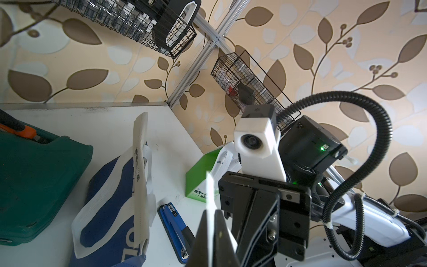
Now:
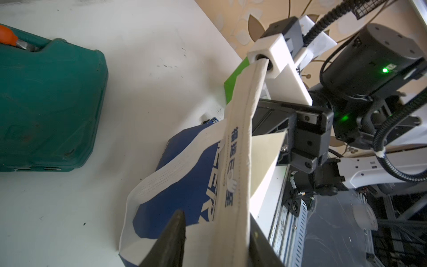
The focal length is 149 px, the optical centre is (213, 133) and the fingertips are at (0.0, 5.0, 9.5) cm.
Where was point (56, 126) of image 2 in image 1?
[31, 200]
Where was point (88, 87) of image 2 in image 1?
[70, 171]
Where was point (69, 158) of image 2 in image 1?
[28, 230]
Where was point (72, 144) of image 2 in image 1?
[37, 216]
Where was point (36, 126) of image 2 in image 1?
[16, 198]
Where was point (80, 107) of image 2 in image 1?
[58, 186]
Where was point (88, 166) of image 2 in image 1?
[34, 243]
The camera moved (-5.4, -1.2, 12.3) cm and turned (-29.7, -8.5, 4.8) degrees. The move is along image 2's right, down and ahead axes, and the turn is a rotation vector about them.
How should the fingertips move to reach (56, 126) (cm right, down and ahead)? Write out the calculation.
Same point in image 1: (31, 200)
Lens distortion: small
With the camera's turn undone = (31, 200) rotated by (29.7, 8.5, -4.8) degrees = (92, 126)
Disparity in x = 92 − 56 = 36 px
Pixels from centre = 92 − 213 = -121 px
Depth = (focal length × move right − pixels from centre × move ahead) / disparity = (149 × (-5.4) − (-121) × 12.3) / 36 = (-804.6 − (-1488.3)) / 36 = 683.7 / 36 = 19.0 cm
Right of the camera = (x − centre x) × depth / focal length = (56 − 213) × 19.0 / 149 = -20.0 cm
Down from the camera = (y − centre y) × depth / focal length = (126 − 133) × 19.0 / 149 = -0.9 cm
From the fingertips = (right, down, depth) − fingertips = (-20.0, -0.9, 19.0) − (0.0, 5.0, 9.5) = (-20.0, -5.9, 9.5) cm
Would closing now pinch that exact spot? no
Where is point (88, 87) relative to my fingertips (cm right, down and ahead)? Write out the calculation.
Same point in image 1: (70, 171)
Lens distortion: small, but non-square pixels can throw off triangulation
Depth ≈ 23.0 cm
Right of the camera ≈ -19.3 cm
Down from the camera ≈ -6.5 cm
From the fingertips = (right, down, depth) − fingertips = (-19.3, -6.5, 23.0) − (0.0, 5.0, 9.5) = (-19.3, -11.5, 13.5) cm
Would closing now pinch that exact spot? no
